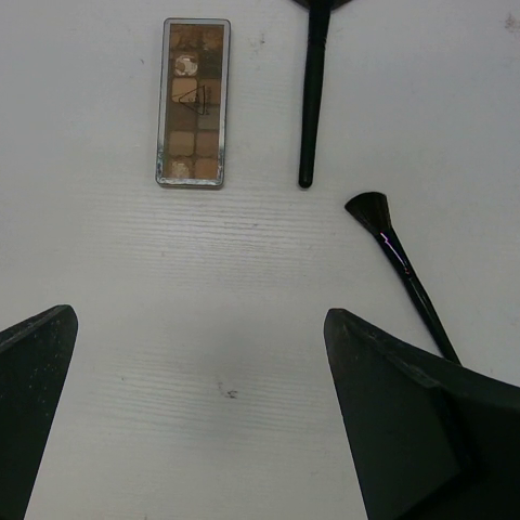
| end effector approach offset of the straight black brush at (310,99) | 22 centimeters. |
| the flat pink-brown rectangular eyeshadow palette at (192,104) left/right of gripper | Left. |
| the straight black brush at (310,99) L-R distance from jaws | 8 centimeters to the right. |
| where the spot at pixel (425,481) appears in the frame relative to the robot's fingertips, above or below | Below. |
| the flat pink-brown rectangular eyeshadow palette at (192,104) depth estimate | 32 centimeters. |
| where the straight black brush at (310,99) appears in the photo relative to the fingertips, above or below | Above. |
